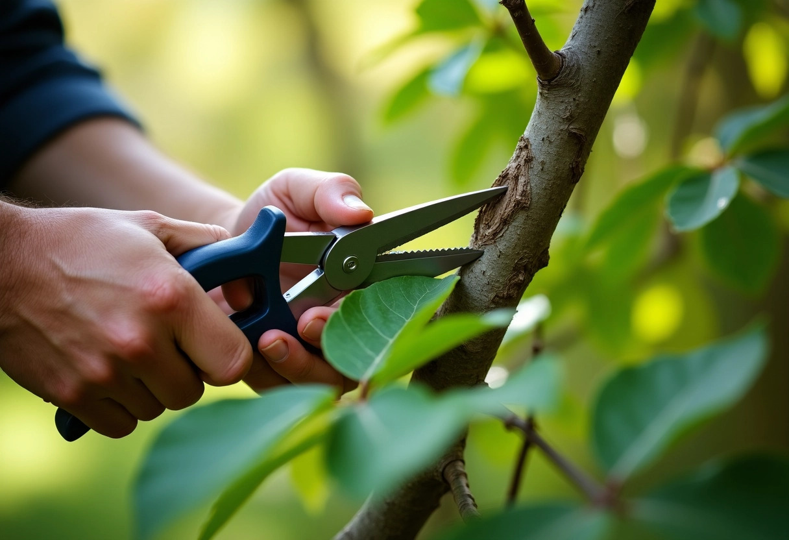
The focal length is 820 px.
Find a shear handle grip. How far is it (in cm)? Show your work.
Position in the image: (226, 270)
Endpoints: (65, 438), (285, 222)
Size in the image = sqrt((285 - 65)**2 + (438 - 222)**2) = 308 px
True size ~ 13.1 cm
Depth = focal length * true size / size in the image = 820 * 13.1 / 308 = 34.9 cm
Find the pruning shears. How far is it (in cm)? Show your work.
Position in the image: (329, 259)
Endpoints: (55, 413), (503, 189)
Size in the image = sqrt((503 - 55)**2 + (413 - 189)**2) = 501 px
True size ~ 21.8 cm
Depth = focal length * true size / size in the image = 820 * 21.8 / 501 = 35.7 cm
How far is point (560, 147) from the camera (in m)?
0.30
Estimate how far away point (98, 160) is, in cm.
52.5
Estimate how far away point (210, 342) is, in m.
0.34
